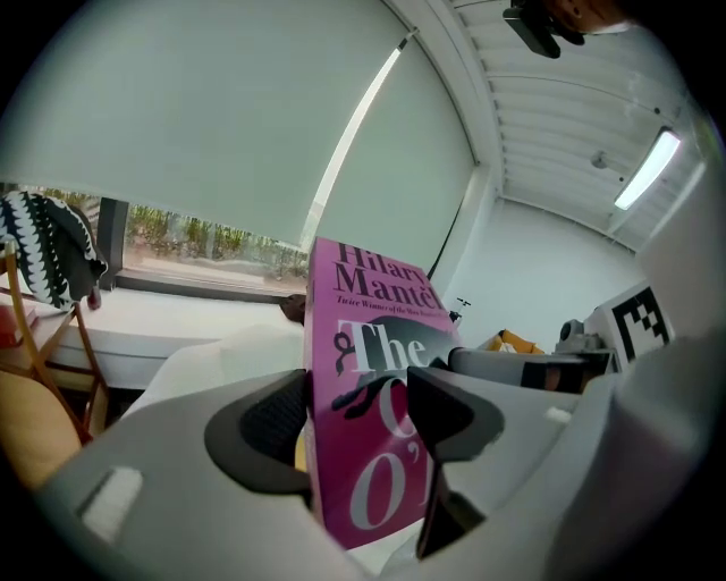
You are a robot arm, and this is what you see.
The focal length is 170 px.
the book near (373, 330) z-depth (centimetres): 11
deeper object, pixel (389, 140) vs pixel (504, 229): pixel (504, 229)
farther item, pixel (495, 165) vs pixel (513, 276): pixel (513, 276)
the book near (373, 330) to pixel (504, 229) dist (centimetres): 372
